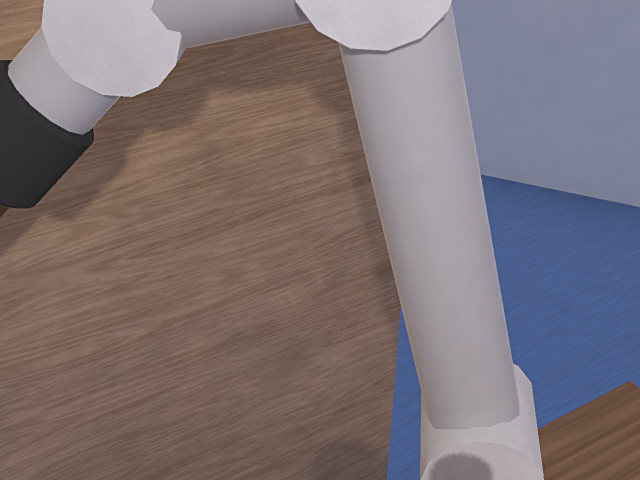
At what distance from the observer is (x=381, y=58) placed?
16.84 inches

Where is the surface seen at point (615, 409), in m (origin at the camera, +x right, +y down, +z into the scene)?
(0.240, 0.138, 0.773)

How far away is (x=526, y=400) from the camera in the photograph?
577mm

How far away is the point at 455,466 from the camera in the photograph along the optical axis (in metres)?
0.542

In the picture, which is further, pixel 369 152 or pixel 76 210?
pixel 76 210

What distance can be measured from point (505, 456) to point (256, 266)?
0.450m

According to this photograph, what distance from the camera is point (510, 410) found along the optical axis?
0.546m

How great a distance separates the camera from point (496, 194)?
2.671 m

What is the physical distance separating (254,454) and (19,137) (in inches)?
25.58

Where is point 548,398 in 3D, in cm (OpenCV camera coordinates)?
(47.1, 32.7, 196.3)

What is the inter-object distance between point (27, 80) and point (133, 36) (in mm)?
66

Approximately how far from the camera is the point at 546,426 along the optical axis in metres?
0.755

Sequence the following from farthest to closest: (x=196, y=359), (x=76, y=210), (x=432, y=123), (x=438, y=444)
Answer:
(x=196, y=359) → (x=76, y=210) → (x=438, y=444) → (x=432, y=123)

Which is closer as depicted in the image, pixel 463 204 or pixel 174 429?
pixel 463 204

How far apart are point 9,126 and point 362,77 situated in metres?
0.193

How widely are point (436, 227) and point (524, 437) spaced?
0.494 ft

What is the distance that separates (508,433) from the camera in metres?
0.539

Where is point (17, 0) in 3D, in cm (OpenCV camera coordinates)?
(-21.8, -17.2, 68.5)

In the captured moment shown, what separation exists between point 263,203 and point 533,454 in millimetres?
436

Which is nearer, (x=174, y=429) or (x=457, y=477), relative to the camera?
(x=457, y=477)

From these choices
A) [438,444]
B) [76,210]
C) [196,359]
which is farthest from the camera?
[196,359]

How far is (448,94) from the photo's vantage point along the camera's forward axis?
442mm

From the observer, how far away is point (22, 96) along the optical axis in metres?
0.502
